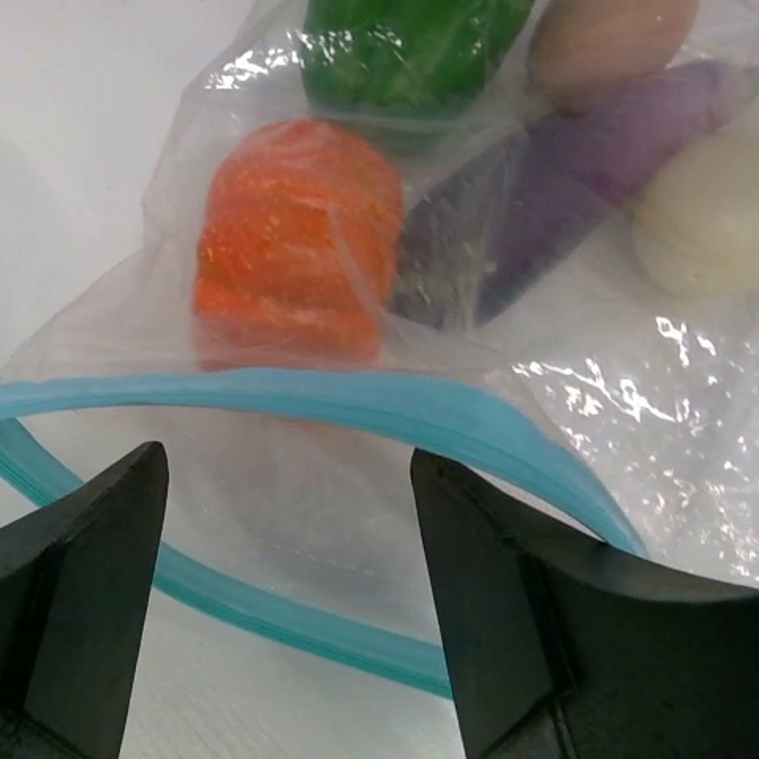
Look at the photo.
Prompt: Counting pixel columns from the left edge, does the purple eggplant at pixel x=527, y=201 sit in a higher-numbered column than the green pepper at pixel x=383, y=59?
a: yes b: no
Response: a

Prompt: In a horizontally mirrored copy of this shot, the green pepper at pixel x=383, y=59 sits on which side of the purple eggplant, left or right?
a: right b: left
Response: a

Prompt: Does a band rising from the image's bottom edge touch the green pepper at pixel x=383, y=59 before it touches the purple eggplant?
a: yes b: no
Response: b

